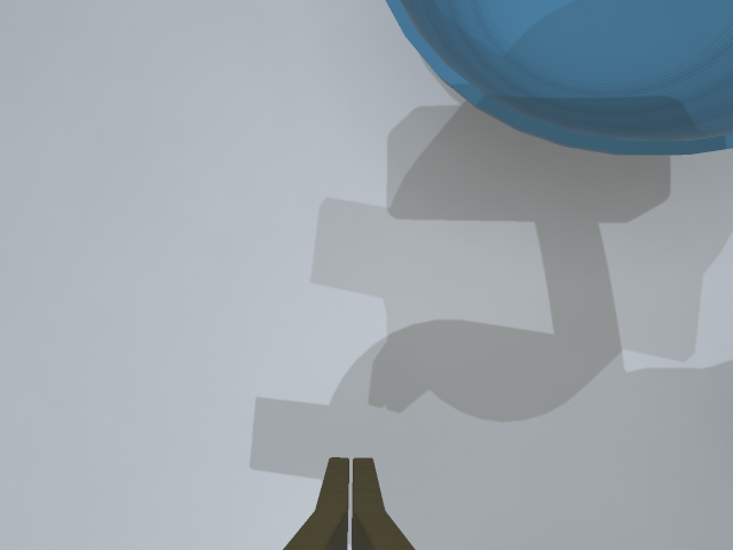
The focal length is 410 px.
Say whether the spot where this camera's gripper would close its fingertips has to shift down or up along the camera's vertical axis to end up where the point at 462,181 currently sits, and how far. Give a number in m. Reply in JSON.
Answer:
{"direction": "up", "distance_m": 0.083}

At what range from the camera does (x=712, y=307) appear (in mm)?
116

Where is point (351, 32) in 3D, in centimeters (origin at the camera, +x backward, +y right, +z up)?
(-13.9, -0.5, 8.2)

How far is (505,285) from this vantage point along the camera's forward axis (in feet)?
0.414

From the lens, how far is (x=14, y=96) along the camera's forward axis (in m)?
0.164

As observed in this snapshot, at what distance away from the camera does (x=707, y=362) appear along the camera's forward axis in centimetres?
11.5

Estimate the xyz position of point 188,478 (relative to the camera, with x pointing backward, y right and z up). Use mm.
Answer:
(-142, -61, -70)

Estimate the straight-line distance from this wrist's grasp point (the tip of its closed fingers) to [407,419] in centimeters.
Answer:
2.8

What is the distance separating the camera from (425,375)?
0.129m

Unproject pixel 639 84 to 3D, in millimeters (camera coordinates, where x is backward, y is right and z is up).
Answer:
(-118, 78, 55)

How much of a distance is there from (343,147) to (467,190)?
0.044 metres

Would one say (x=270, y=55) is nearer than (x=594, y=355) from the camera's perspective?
No

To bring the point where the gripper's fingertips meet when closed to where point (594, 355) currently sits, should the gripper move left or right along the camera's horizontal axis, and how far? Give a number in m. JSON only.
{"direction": "right", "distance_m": 0.071}

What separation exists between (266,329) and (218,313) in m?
0.019

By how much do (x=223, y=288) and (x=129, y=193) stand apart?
5.2cm

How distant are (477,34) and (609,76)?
0.041m

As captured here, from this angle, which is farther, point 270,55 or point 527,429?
point 270,55

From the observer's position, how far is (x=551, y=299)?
123 mm

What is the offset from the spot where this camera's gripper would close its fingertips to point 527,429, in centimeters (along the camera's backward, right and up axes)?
(-1.5, 5.2, 0.7)

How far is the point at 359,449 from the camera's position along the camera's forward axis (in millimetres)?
132

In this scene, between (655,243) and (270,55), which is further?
(270,55)

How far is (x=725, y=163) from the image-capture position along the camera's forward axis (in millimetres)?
117

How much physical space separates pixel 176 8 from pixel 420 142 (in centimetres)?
10.6

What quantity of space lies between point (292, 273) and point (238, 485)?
0.241 feet

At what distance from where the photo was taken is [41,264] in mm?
157
